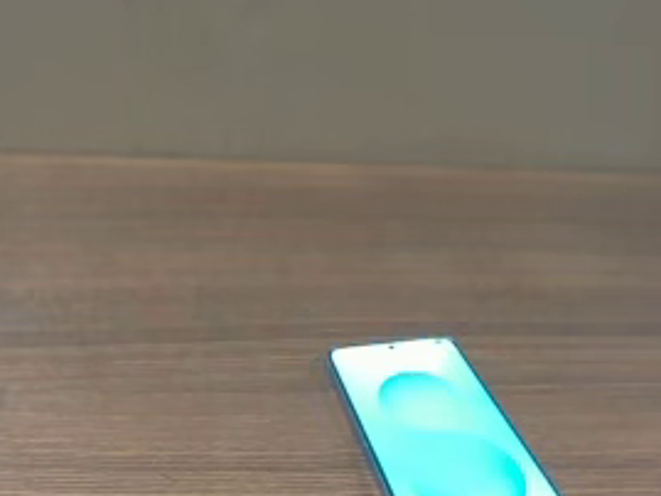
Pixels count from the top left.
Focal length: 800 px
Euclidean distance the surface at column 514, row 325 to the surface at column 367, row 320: 0.084 m.
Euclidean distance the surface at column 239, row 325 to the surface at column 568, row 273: 0.218 m.
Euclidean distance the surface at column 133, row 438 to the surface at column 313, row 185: 0.291 m.
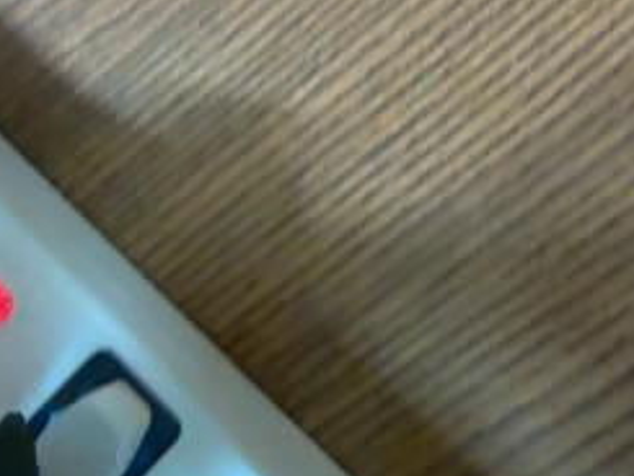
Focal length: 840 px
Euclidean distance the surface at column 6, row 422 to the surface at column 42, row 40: 0.063 m.
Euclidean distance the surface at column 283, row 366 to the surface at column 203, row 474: 0.022 m.
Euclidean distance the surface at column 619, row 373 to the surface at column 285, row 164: 0.054 m.
